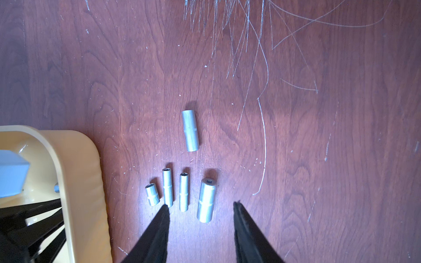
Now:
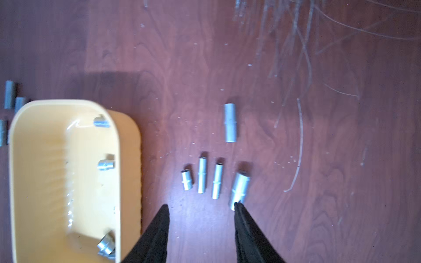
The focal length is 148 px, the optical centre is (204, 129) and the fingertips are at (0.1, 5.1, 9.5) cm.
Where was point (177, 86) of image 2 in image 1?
[132, 96]
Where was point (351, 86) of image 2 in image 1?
[309, 80]
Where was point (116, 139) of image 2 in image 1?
[58, 165]
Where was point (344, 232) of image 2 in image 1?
[313, 229]
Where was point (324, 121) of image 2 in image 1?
[285, 119]
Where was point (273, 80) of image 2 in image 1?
[232, 80]
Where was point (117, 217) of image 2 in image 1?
[69, 245]
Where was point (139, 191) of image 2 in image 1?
[104, 211]
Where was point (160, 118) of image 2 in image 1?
[119, 132]
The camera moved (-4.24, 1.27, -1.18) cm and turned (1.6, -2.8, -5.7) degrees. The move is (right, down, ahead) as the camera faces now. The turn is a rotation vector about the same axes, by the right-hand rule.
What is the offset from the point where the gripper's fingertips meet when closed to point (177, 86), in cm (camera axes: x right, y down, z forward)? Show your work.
In image 1: (132, 96)
Lens distortion: small
Corrected for the turn = (132, 96) rotated by (-1.6, 2.8, 5.7) degrees = (144, 95)
Shift in x = 144 − 177 = -33 px
Pixels from centre = 144 − 204 = -60 px
Depth = (focal length × move right − pixels from centre × move ahead) ÷ shift = (148 × (-4.24) − (-60) × (-1.18)) ÷ (-33) = (-627.52 − 70.8) ÷ (-33) = -698.32 ÷ (-33) = 21.2 cm
Right of the camera ≈ -3.9 cm
Down from the camera ≈ -5.7 cm
Offset = (right, down, depth) − fingertips = (-3.9, -5.7, 21.2) − (0.1, 5.1, 9.5) = (-4.0, -10.8, 11.7) cm
Between the fingers? no
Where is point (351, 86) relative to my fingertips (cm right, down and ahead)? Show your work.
In image 1: (309, 80)
Lens distortion: small
Corrected for the turn = (309, 80) rotated by (-1.6, 2.8, 5.7) degrees = (324, 94)
Shift in x = 324 − 351 = -27 px
Pixels from centre = 324 − 204 = 120 px
Depth = (focal length × move right − pixels from centre × move ahead) ÷ shift = (148 × (-4.24) − 120 × (-1.18)) ÷ (-27) = (-627.52 − (-141.6)) ÷ (-27) = -485.92 ÷ (-27) = 18.0 cm
Right of the camera ≈ 18.0 cm
Down from the camera ≈ -4.9 cm
Offset = (right, down, depth) − fingertips = (18.0, -4.9, 18.0) − (0.1, 5.1, 9.5) = (17.9, -10.0, 8.5) cm
Between the fingers? no
